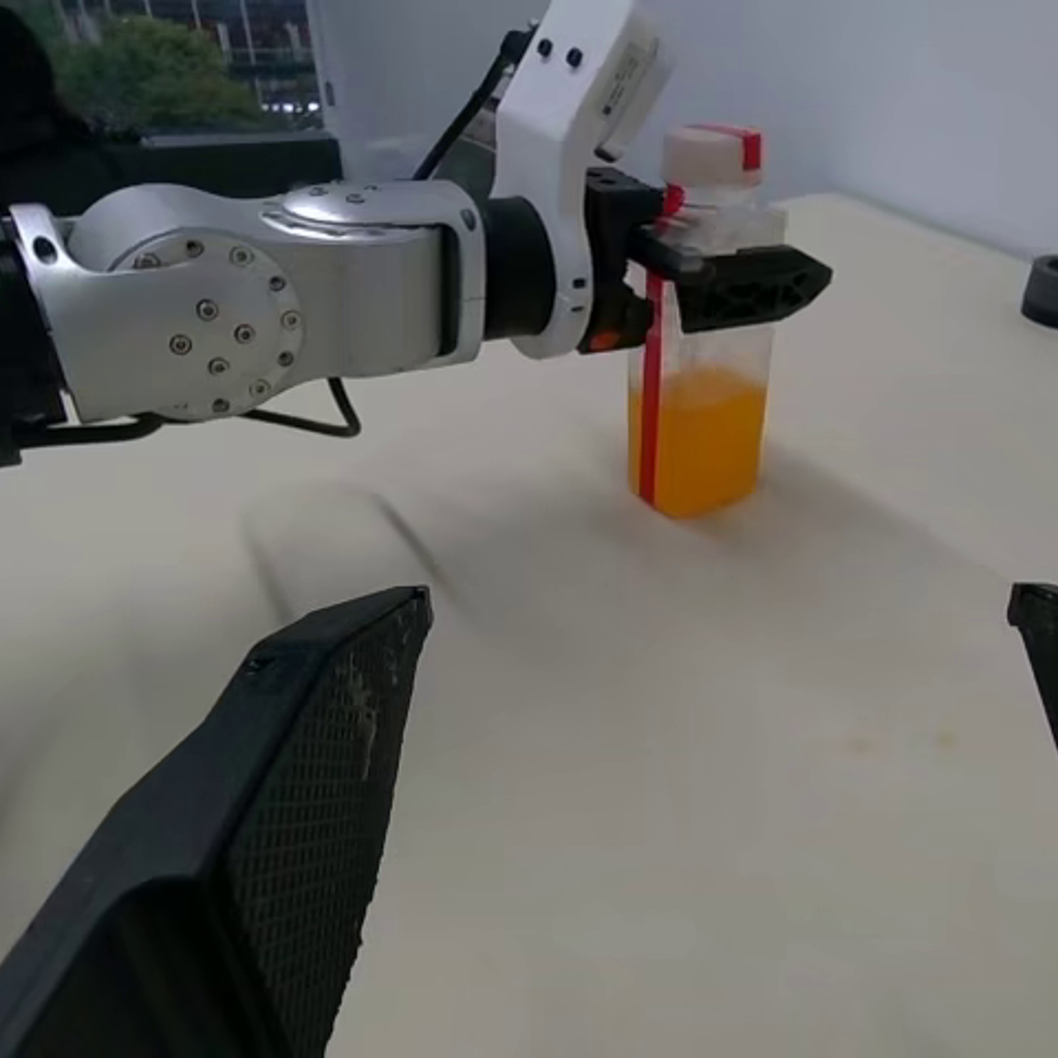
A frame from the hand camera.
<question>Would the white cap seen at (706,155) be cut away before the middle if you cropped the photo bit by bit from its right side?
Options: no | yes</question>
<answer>yes</answer>
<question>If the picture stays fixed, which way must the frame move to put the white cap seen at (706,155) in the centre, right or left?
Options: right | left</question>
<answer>right</answer>
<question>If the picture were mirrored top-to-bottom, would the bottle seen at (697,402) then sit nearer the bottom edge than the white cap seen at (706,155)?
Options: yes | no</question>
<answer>no</answer>
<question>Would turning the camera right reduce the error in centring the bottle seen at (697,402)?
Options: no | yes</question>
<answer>yes</answer>
